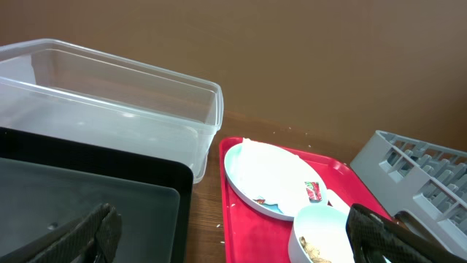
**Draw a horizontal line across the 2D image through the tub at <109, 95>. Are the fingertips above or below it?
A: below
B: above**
A: below

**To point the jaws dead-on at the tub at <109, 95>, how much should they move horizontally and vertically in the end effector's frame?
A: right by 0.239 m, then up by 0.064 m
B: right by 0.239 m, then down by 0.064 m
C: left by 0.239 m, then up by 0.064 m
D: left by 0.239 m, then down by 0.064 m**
D: left by 0.239 m, then down by 0.064 m

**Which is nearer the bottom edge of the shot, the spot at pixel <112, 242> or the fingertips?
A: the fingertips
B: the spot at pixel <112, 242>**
B: the spot at pixel <112, 242>

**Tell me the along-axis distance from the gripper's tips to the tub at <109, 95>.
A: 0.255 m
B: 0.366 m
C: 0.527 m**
B: 0.366 m

